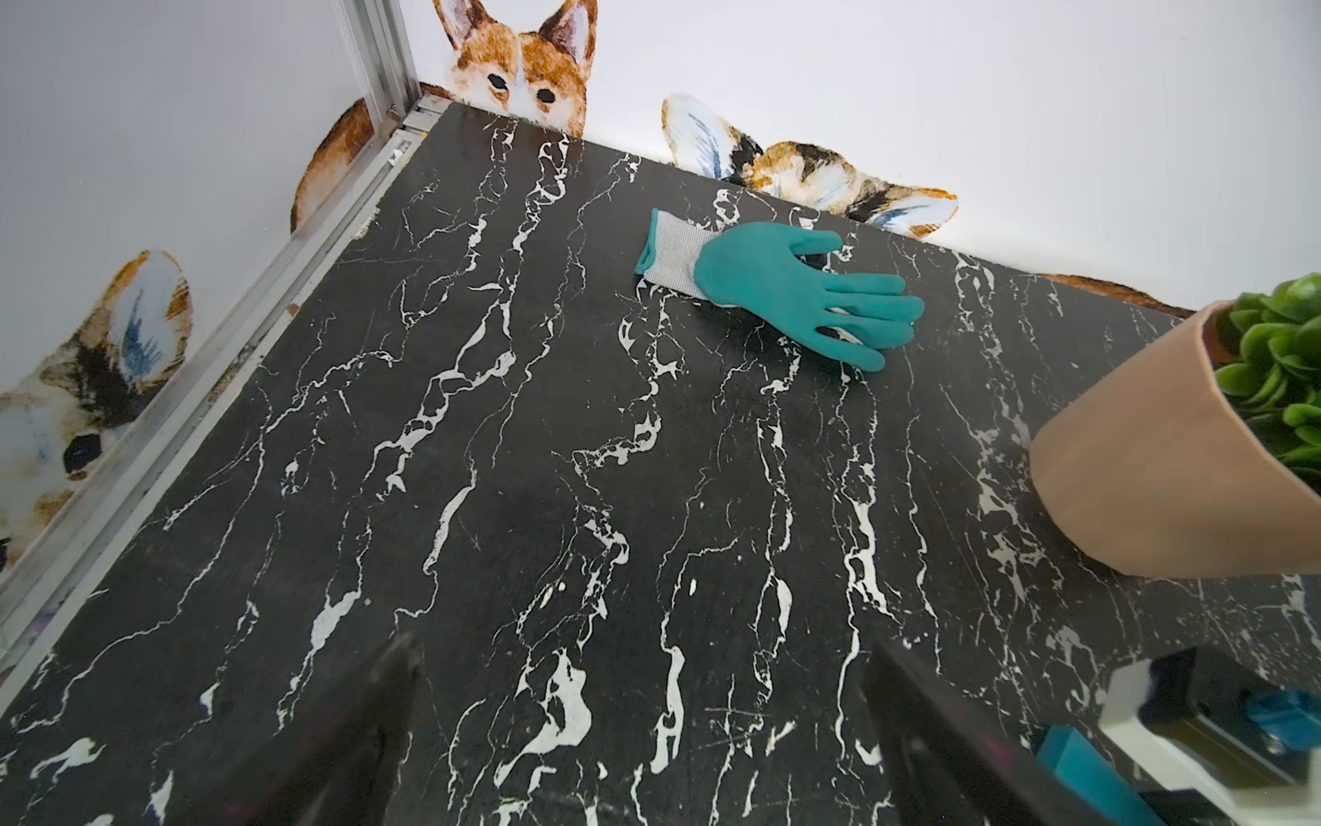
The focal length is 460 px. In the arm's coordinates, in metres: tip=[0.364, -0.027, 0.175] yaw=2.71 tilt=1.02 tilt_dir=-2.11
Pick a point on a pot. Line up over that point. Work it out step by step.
Pot: at (1158, 480)
Going straight down, the gripper lands at: (590, 685)
Error right in the picture: about 0.294 m
Error up in the picture: about 0.089 m
Picture right, in the arm's axes = (cos(yaw), sin(yaw)) = (cos(2.71), sin(2.71)) = (-0.908, 0.418)
Picture up, in the arm's axes = (-sin(yaw), cos(yaw)) = (-0.418, -0.908)
Move = error right * picture right + error up * picture up = 0.294 * (-0.908, 0.418) + 0.089 * (-0.418, -0.908) = (-0.304, 0.042) m
Target = tip + move = (0.364, -0.027) + (-0.304, 0.042) = (0.060, 0.015) m
Distance to move = sqrt((-0.304)^2 + 0.042^2) = 0.307 m
Lined up before moving (within 0.02 m)? 0.307 >= 0.02, so no
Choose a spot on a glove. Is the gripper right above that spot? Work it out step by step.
Glove: at (750, 273)
Going straight down, the gripper lands at: (590, 685)
Error right in the picture: about 0.103 m
Error up in the picture: about 0.254 m
Picture right, in the arm's axes = (cos(yaw), sin(yaw)) = (cos(2.71), sin(2.71)) = (-0.908, 0.418)
Picture up, in the arm's axes = (-sin(yaw), cos(yaw)) = (-0.418, -0.908)
Move = error right * picture right + error up * picture up = 0.103 * (-0.908, 0.418) + 0.254 * (-0.418, -0.908) = (-0.200, -0.188) m
Target = tip + move = (0.364, -0.027) + (-0.200, -0.188) = (0.164, -0.215) m
Distance to move = sqrt((-0.200)^2 + (-0.188)^2) = 0.274 m
Lined up (within 0.02 m)? 0.274 >= 0.02, so no
